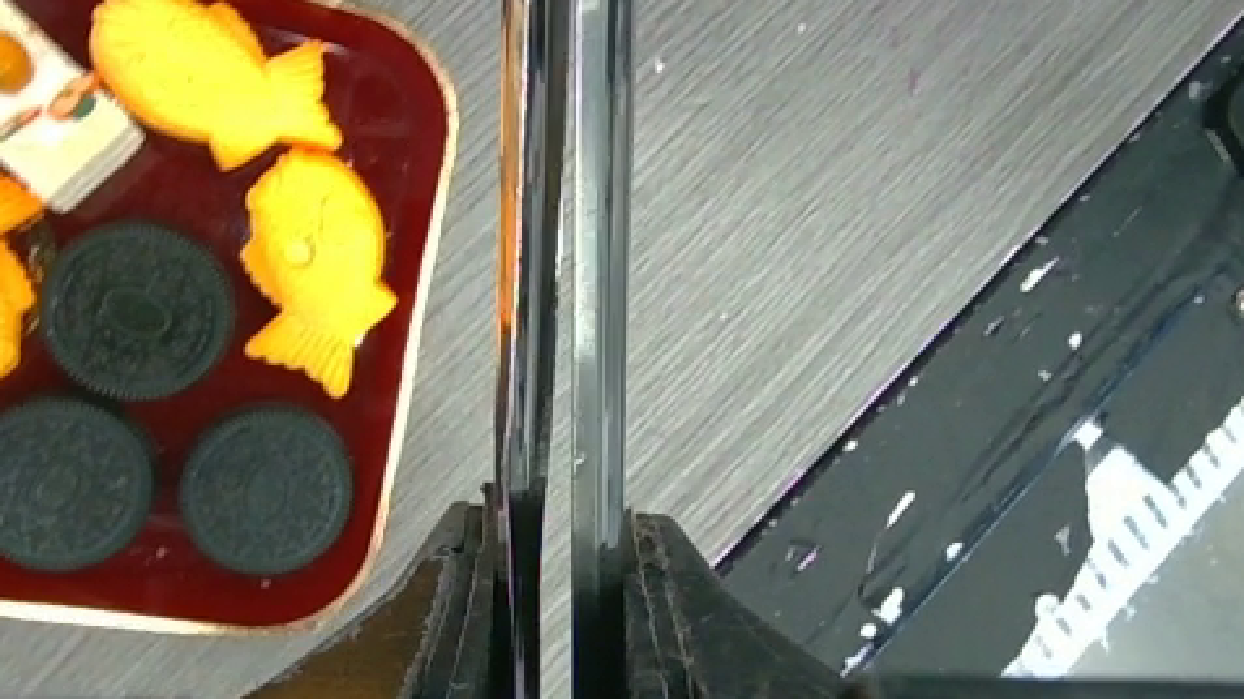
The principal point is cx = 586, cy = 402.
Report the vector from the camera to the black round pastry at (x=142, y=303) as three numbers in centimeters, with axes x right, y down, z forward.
(-11.2, -2.5, 25.7)

